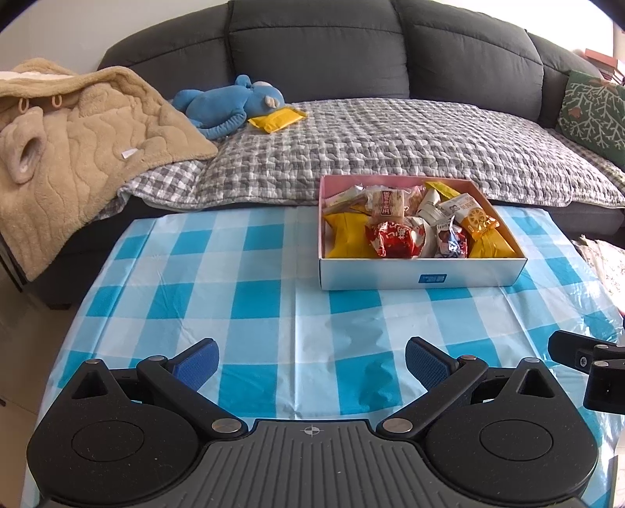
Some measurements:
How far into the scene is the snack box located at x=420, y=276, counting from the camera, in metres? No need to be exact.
0.30
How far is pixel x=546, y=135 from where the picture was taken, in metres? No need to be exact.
0.66
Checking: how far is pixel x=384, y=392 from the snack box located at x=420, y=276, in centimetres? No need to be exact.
13
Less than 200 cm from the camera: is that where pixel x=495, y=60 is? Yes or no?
Yes.
